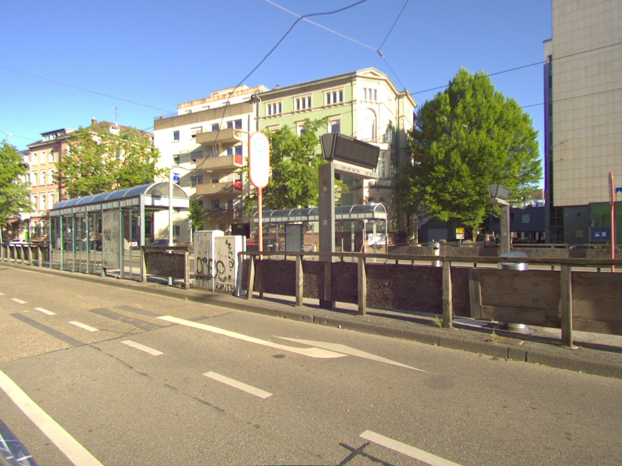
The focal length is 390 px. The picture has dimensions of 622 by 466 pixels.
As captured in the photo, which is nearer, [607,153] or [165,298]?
[165,298]

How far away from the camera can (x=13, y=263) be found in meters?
21.5

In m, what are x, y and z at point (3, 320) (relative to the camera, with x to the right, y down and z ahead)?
(-5.60, 1.54, 6.92)

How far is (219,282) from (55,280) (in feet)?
27.2

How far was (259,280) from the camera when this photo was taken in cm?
819

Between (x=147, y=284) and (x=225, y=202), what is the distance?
3194cm

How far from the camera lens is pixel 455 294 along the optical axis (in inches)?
219

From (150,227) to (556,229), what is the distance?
55.9 metres

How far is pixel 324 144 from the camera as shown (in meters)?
7.27

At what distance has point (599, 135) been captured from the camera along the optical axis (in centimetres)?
3237

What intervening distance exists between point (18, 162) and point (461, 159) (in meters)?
60.5

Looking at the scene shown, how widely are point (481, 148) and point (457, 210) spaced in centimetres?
593

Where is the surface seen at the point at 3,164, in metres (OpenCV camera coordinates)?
(-43.22, -9.33, 53.21)

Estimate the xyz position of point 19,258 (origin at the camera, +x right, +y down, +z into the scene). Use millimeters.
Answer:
(-15447, 1283, 20100)

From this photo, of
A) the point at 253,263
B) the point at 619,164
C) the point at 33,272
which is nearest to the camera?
the point at 253,263

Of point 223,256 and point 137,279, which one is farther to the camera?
point 137,279

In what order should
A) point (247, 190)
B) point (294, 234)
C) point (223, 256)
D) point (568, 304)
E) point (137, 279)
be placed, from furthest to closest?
point (247, 190), point (294, 234), point (137, 279), point (223, 256), point (568, 304)

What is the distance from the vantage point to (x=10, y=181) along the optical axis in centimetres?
5587

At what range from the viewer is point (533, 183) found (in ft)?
113

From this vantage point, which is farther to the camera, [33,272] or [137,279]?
[33,272]

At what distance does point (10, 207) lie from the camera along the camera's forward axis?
53.6 meters

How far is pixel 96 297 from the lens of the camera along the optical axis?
9.39 meters

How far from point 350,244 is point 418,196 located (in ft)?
26.9
